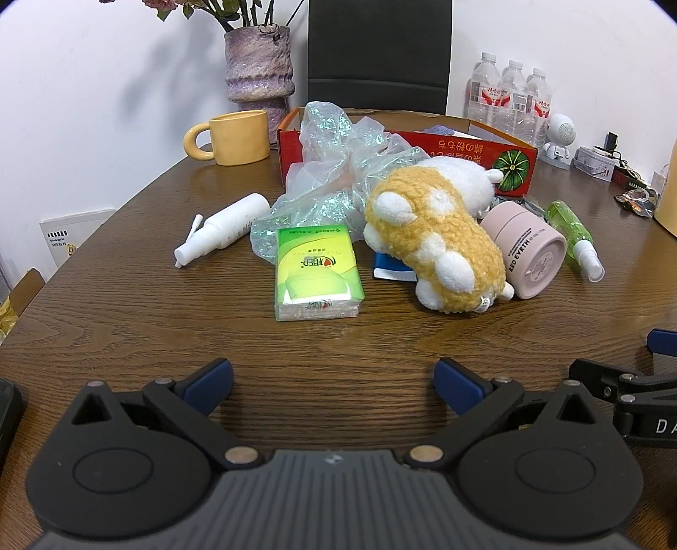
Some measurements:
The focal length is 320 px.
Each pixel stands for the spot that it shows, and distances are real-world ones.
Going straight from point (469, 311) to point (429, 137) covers 22.8 centimeters.
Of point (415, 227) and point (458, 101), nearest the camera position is point (415, 227).
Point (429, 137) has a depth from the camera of 31.2 centimeters.
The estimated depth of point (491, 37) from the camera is 46.0 centimeters.
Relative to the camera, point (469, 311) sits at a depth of 17.3 centimeters.
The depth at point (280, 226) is 21.6 centimeters.
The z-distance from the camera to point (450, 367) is 12.2 centimeters.
